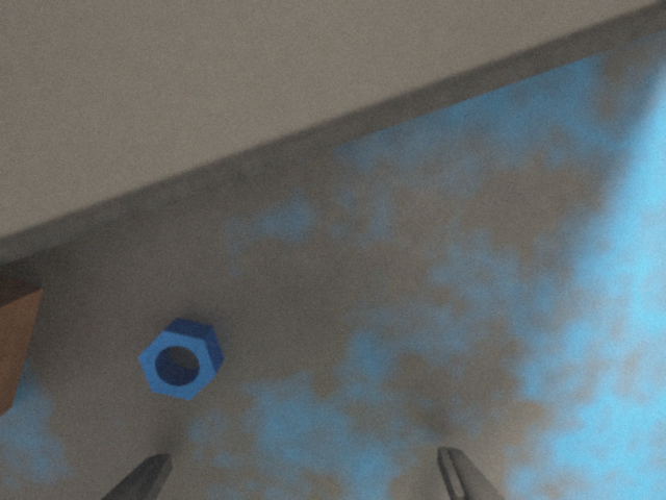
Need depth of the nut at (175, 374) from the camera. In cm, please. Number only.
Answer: 10.0
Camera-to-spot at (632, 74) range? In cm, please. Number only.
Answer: 9.1
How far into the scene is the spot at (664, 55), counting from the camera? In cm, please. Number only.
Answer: 9.1
